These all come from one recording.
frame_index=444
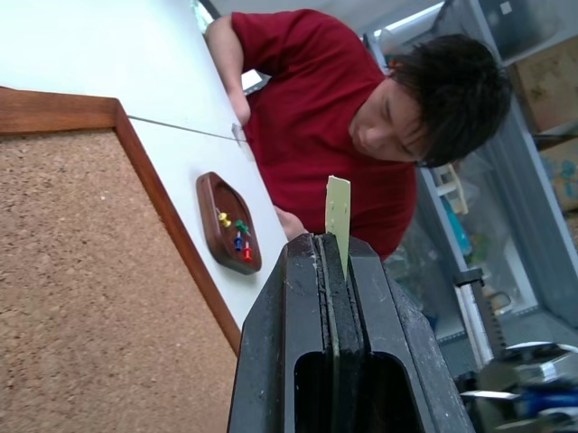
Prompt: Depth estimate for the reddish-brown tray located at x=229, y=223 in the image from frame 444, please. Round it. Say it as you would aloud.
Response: thirty-two centimetres

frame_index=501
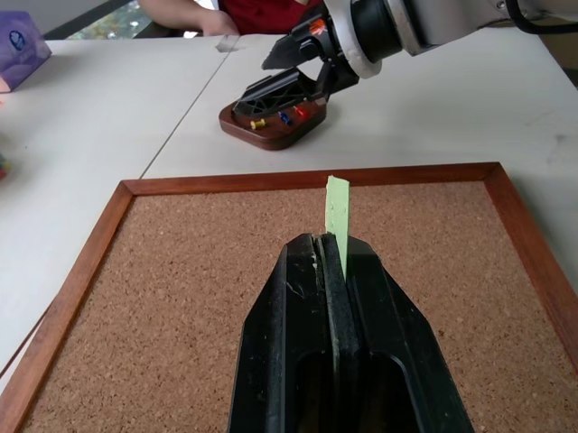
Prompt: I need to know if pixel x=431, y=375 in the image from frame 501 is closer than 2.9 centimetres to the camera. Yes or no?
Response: no

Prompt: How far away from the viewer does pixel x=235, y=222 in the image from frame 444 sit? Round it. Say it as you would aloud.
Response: thirty-four centimetres

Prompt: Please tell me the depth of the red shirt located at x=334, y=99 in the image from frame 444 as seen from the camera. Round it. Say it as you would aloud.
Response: seventy-five centimetres

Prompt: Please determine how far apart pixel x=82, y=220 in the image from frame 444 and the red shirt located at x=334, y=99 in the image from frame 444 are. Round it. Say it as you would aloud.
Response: sixty-eight centimetres

